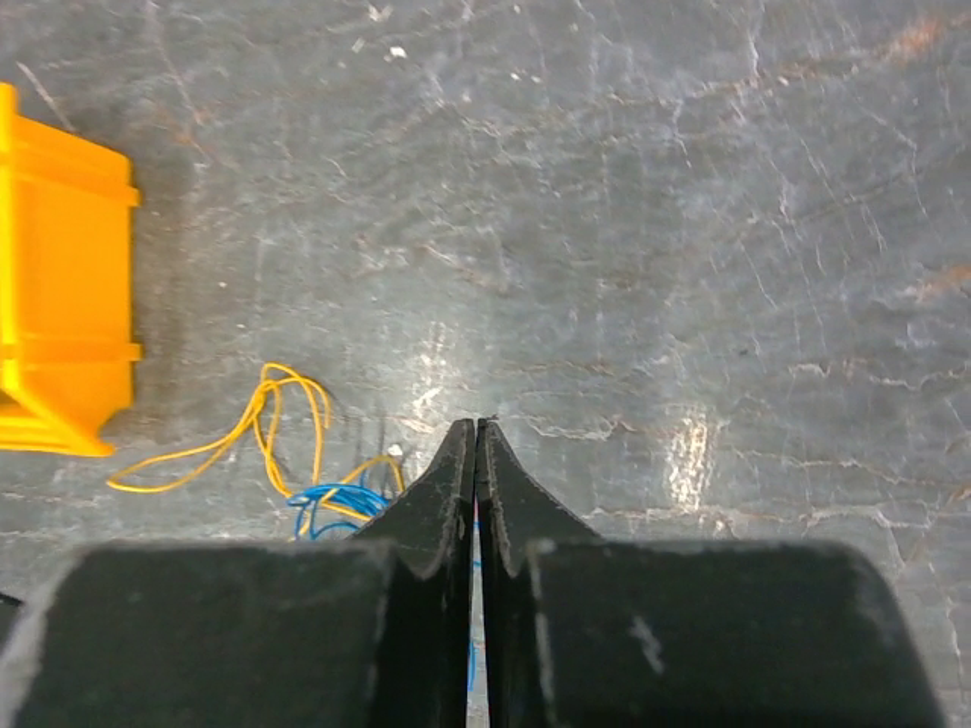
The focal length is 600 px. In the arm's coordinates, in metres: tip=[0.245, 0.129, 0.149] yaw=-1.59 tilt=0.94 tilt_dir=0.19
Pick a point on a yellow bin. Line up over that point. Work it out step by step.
Yellow bin: pixel (69, 196)
Going straight down, the gripper lands at: (555, 411)
Offset right in the picture ≈ -0.238 m
Offset up in the picture ≈ 0.109 m
Picture right, in the arm's axes = (cos(yaw), sin(yaw)) = (cos(-1.59), sin(-1.59)) = (-0.019, -1.000)
Picture up, in the arm's axes = (-sin(yaw), cos(yaw)) = (1.000, -0.019)
Move = offset right × picture right + offset up × picture up = -0.238 × (-0.019, -1.000) + 0.109 × (1.000, -0.019) = (0.114, 0.236) m
New position = tip + move = (0.245, 0.129) + (0.114, 0.236) = (0.359, 0.365) m
Distance to move = √(0.114² + 0.236²) = 0.262 m
Lined up before the move (within 0.02 m)? 0.262 ≥ 0.02, so no
